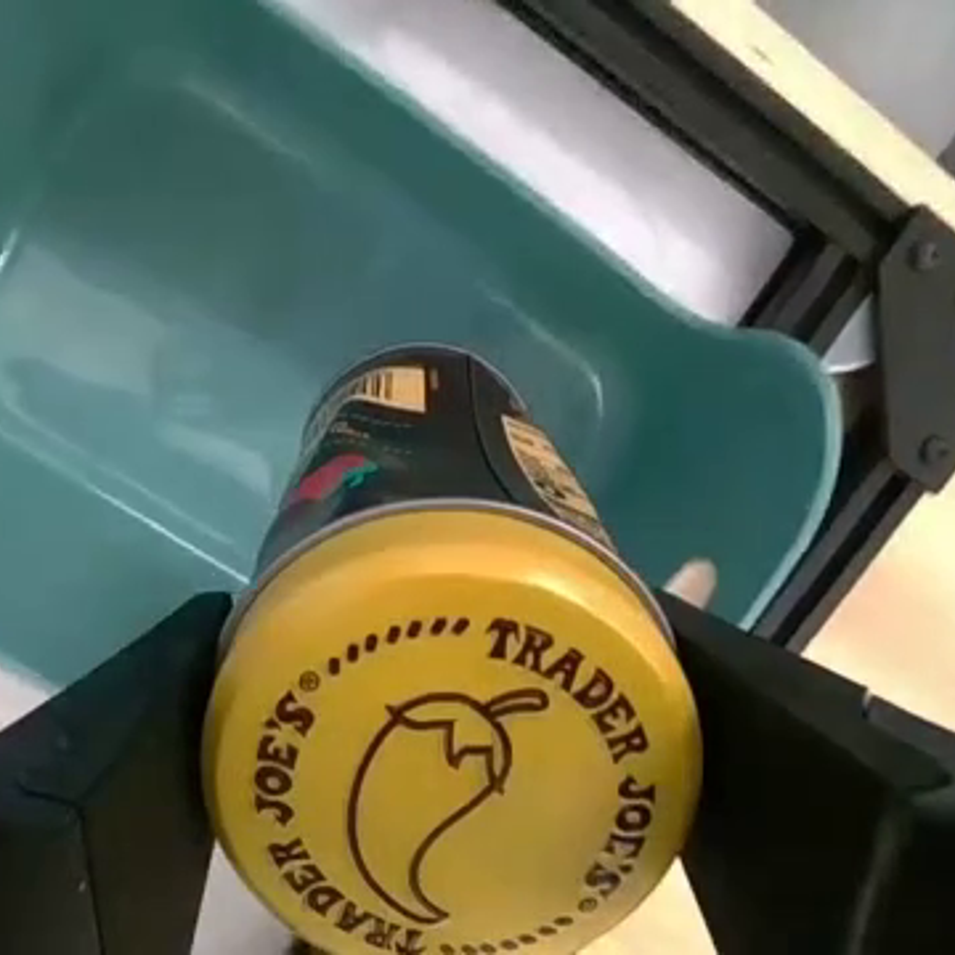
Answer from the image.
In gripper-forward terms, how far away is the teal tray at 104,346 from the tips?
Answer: 5.6 in
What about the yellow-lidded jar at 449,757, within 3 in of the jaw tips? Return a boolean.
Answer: True
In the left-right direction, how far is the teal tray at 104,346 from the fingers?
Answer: 3.2 in to the left
